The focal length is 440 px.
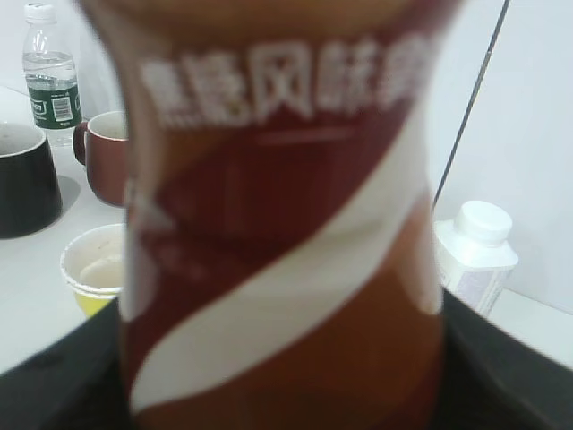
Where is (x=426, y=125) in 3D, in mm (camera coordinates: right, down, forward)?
(144, -76, 460)

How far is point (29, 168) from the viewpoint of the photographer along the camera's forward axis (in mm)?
376

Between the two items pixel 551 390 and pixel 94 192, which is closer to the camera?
pixel 551 390

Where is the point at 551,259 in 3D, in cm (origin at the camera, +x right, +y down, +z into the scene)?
(25.5, 5.9, 42.9)

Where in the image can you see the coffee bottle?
[277,223]

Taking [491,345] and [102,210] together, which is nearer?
[491,345]

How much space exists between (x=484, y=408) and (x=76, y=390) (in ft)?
0.196

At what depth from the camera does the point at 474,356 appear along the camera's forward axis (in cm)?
7.3

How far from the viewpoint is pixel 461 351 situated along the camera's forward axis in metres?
0.074

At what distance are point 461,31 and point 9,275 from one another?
43.6 cm

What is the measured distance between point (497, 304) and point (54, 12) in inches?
21.99

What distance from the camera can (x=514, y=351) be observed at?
7.4 cm

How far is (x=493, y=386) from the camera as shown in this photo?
0.064m

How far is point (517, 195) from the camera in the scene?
43.7 centimetres

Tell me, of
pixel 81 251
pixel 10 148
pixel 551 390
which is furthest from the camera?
pixel 10 148

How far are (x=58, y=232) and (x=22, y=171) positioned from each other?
6.4cm

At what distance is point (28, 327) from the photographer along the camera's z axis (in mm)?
300

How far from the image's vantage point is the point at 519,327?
1.230 feet
